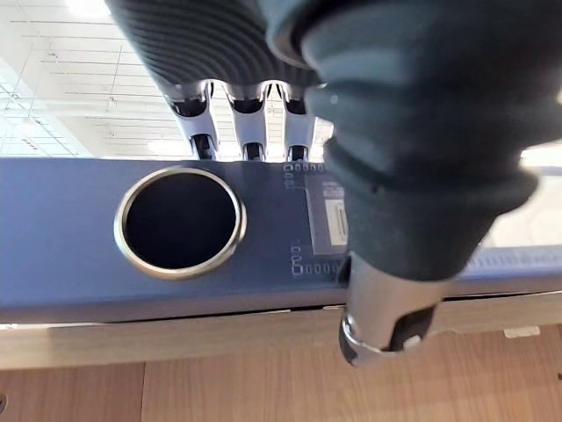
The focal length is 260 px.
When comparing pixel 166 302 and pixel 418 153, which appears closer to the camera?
pixel 418 153

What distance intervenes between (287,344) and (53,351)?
11.3 cm

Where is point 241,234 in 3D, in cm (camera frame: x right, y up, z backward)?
(-1.9, -0.6, -10.9)

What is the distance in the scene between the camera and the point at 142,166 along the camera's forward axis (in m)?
0.108

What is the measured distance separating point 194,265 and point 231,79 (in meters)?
0.069

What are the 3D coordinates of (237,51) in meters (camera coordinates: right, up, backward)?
(-0.013, 0.042, -0.066)

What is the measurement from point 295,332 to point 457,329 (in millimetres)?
94

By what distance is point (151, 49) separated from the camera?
0.204 ft

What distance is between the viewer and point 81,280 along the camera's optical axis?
0.100 metres

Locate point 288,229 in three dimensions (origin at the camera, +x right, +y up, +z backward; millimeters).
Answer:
(0, -4, -113)

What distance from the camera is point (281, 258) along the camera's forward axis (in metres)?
0.109

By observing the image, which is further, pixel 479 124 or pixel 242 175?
pixel 242 175

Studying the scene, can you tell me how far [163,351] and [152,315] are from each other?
27 mm

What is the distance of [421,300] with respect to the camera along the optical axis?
77 mm

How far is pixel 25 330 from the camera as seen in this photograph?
12.7cm

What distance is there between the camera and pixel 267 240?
0.364 feet

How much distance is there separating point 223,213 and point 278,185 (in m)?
0.027

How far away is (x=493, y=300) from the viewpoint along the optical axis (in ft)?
0.532

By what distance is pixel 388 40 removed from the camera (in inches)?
1.74

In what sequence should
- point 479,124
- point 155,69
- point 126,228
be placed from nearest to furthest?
point 479,124, point 155,69, point 126,228

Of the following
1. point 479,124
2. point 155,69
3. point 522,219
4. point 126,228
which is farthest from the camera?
point 522,219

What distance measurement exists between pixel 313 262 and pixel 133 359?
10.1 centimetres

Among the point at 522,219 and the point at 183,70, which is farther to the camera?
the point at 522,219
